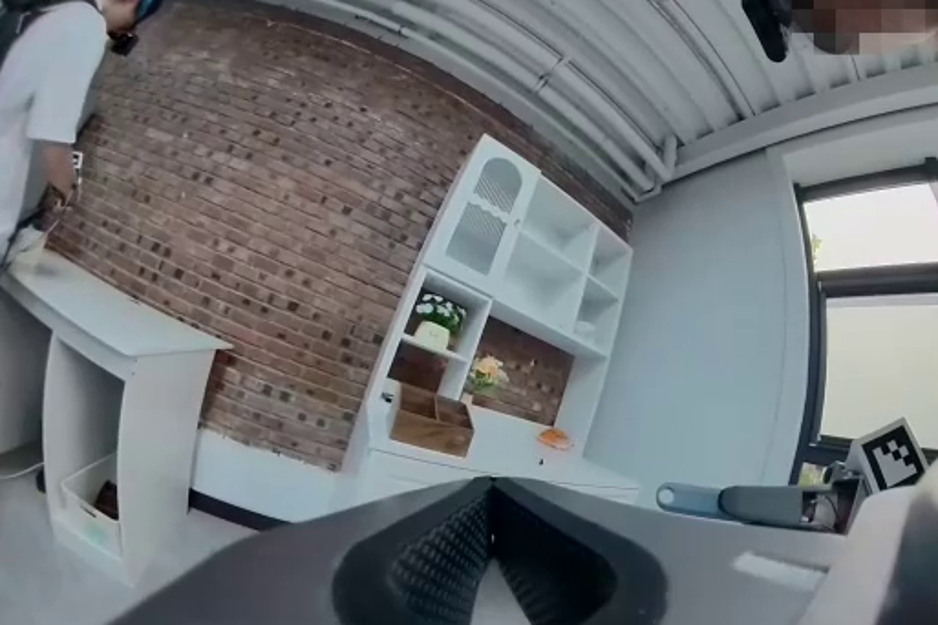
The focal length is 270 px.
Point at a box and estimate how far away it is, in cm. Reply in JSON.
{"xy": [437, 424], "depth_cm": 61.4}
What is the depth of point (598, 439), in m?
1.567
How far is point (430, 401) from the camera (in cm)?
71.7
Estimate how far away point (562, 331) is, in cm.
119.2
